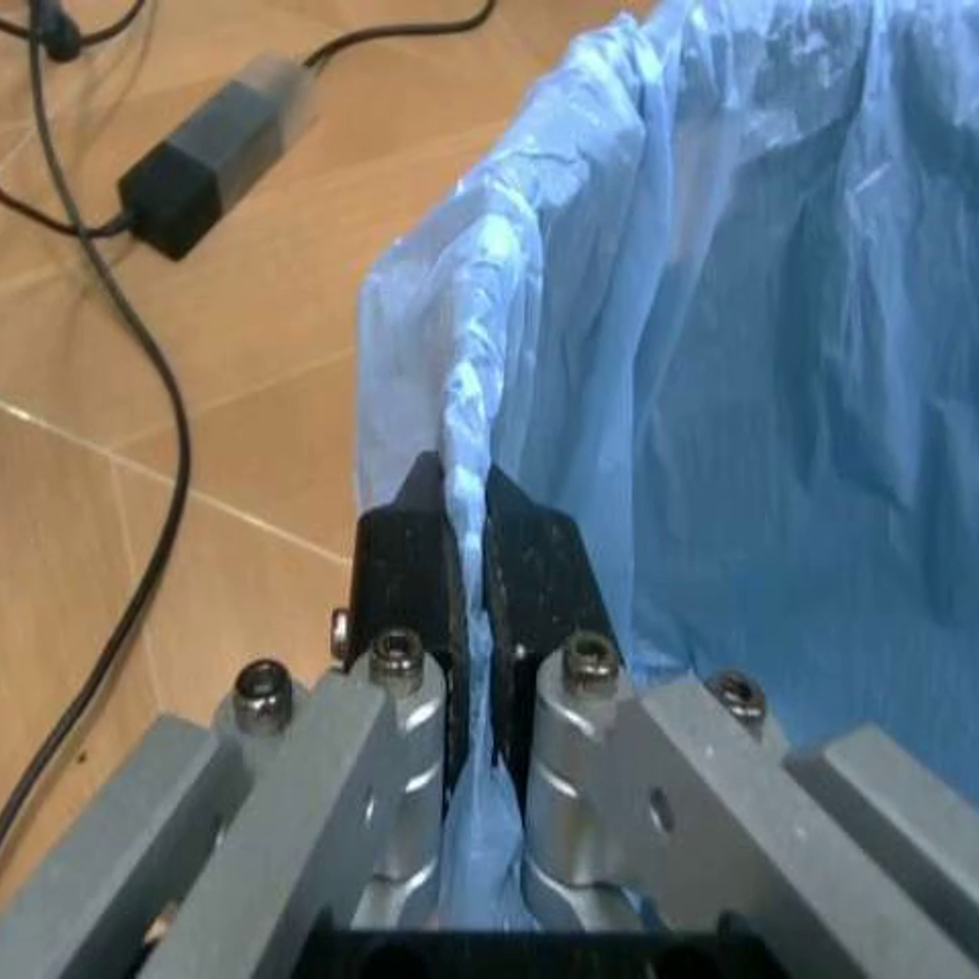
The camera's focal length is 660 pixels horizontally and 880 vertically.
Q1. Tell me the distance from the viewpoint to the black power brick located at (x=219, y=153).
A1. 48 centimeters

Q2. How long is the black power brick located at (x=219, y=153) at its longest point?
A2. 18 centimeters

